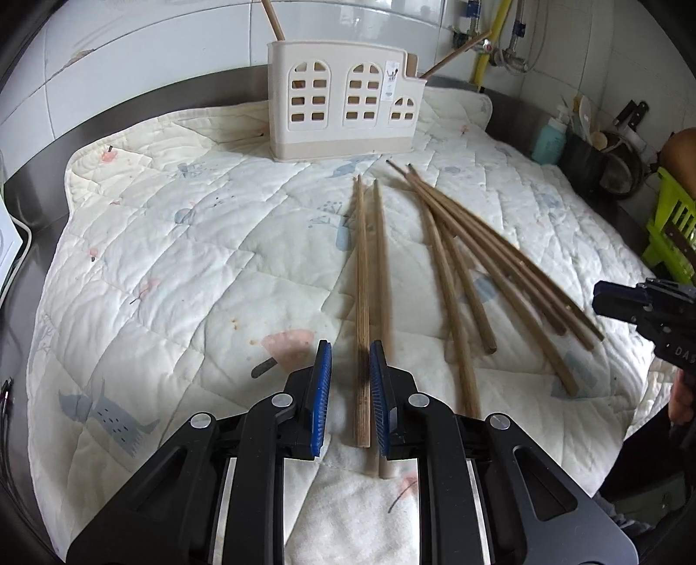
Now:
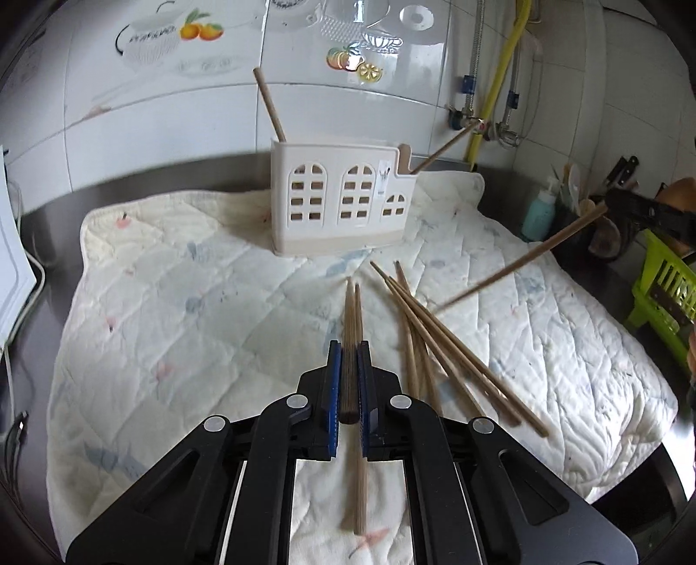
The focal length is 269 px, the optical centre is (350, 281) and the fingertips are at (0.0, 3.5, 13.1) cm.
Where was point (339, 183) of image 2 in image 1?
[343, 81]
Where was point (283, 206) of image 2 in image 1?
[283, 107]
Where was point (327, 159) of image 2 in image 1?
[331, 56]
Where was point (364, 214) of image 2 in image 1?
[371, 116]
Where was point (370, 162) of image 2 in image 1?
[376, 61]
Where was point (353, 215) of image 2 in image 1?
[359, 116]
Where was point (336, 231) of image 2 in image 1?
[341, 133]
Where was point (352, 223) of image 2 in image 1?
[359, 124]
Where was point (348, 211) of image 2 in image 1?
[354, 111]
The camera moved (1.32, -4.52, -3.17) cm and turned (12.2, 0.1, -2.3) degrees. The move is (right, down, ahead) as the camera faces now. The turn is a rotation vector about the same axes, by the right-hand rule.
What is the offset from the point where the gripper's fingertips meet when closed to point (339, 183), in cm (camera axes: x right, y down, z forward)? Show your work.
In image 1: (343, 81)
Lens distortion: too large to triangulate
Depth by eye ≈ 29.6 cm
Right of the camera ≈ -1.3 cm
Down from the camera ≈ -11.4 cm
From the fingertips = (right, down, depth) - fingertips = (-1.3, -11.4, 29.6) - (0.0, 3.5, 13.1) = (-1.3, -14.9, 16.5) cm
Between the fingers? no
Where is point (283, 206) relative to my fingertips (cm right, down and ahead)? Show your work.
In image 1: (283, 107)
Lens distortion: too large to triangulate
Depth by eye ≈ 29.5 cm
Right of the camera ≈ -7.7 cm
Down from the camera ≈ -8.7 cm
From the fingertips = (right, down, depth) - fingertips = (-7.7, -8.7, 29.5) - (0.0, 3.5, 13.1) = (-7.7, -12.2, 16.4) cm
Between the fingers? no
